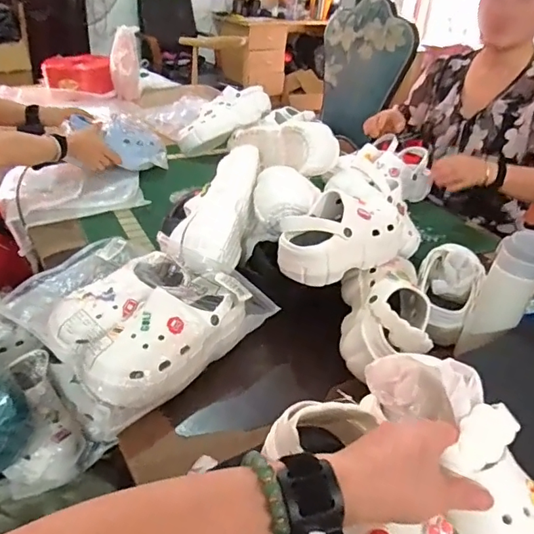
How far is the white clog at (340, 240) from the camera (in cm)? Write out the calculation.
Edges: (278, 241), (405, 241)
Real size ≈ 21.2 cm
Size in the image = 405 - 278 = 127 px
Focal length ≈ 490 px
Distance = focal length · real size / size in the image = 490 · 21.2 / 127 = 81.8 cm
